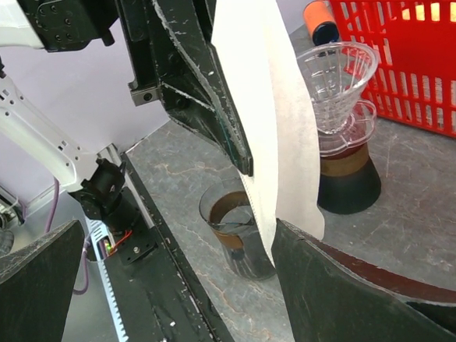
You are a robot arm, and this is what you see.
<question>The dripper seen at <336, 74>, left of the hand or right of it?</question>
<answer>right</answer>
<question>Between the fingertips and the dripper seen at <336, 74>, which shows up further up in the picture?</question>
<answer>the dripper seen at <336, 74></answer>
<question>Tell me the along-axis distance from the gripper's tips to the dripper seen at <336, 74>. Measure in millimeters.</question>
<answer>260</answer>
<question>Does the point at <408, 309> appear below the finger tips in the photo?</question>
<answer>yes</answer>
